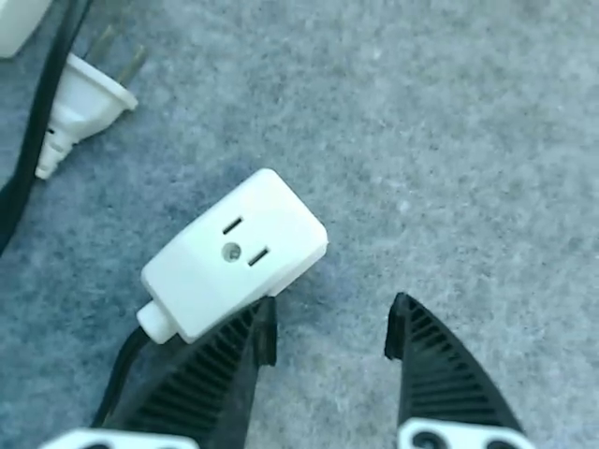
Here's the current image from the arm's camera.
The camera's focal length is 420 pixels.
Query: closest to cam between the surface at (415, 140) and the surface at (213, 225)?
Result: The surface at (213, 225), it seems.
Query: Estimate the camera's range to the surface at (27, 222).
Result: 12.9 cm from the camera.
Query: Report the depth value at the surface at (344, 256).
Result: Around 14.1 cm.
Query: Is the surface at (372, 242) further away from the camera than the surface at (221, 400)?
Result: yes
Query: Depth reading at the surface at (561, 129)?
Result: Roughly 16.5 cm.
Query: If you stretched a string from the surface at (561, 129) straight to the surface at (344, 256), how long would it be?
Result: Around 10.1 cm.
